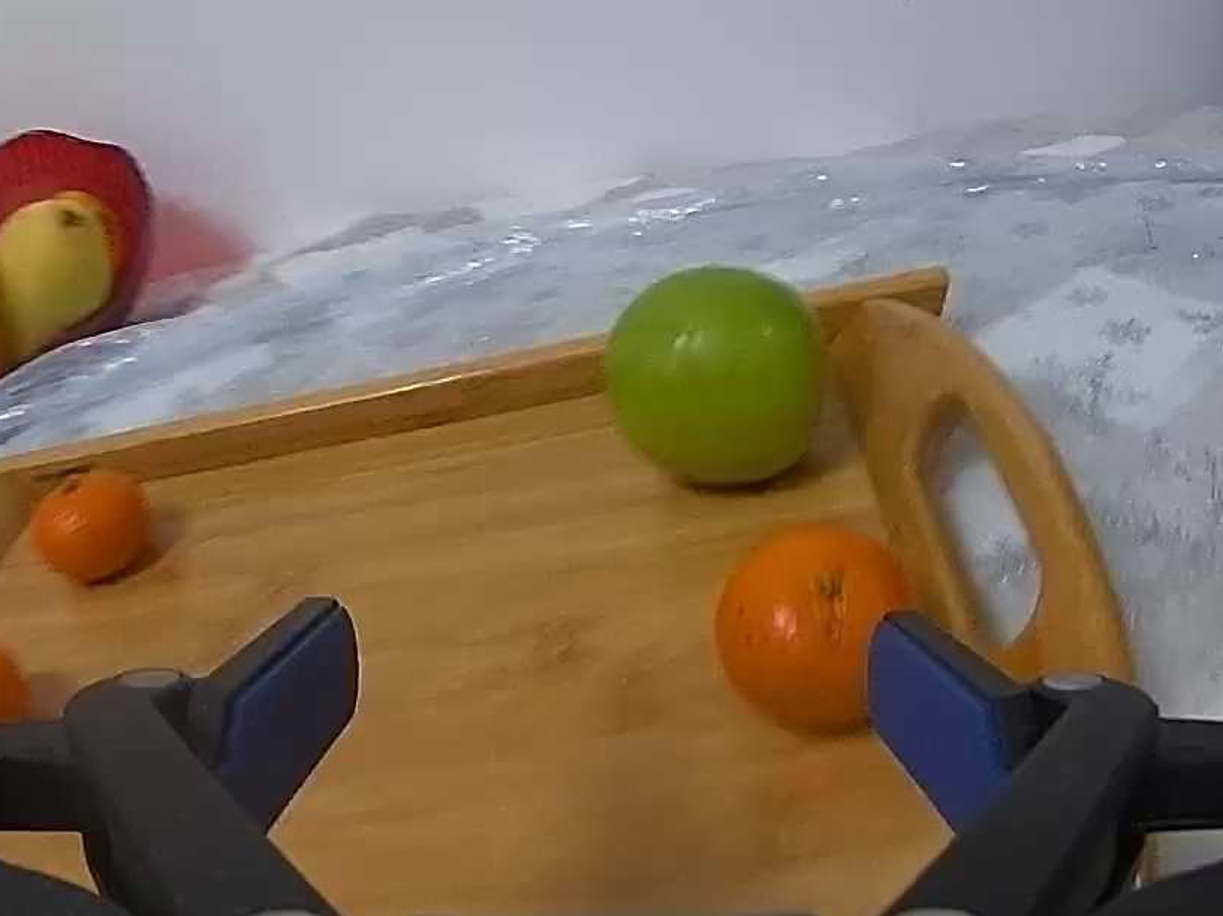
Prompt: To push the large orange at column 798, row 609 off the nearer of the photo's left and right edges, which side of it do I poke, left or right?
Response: left

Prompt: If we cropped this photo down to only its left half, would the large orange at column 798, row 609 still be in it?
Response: no

